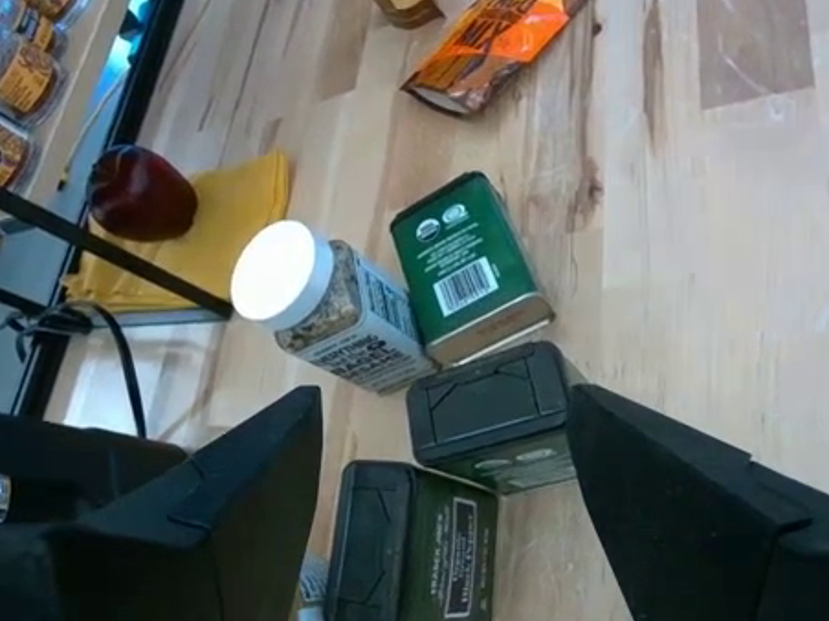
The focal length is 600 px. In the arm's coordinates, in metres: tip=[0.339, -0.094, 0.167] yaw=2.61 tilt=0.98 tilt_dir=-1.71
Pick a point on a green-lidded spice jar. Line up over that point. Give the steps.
Green-lidded spice jar: at (411, 576)
Spot straight below the gripper: (617, 545)
Gap right in the image: about -0.056 m
Gap up in the image: about -0.015 m
Image right, in the arm's axes = (cos(yaw), sin(yaw)) = (cos(2.61), sin(2.61)) = (-0.862, 0.507)
Image up, in the arm's axes = (-sin(yaw), cos(yaw)) = (-0.507, -0.862)
Move = gap right * image right + gap up * image up = -0.056 * (-0.862, 0.507) + (-0.015) * (-0.507, -0.862) = (0.056, -0.015) m
Target = tip + move = (0.339, -0.094) + (0.056, -0.015) = (0.395, -0.109) m
Distance to move = sqrt(0.056^2 + (-0.015)^2) = 0.058 m
Lined up before the move (within 0.02 m)? 0.058 >= 0.02, so no
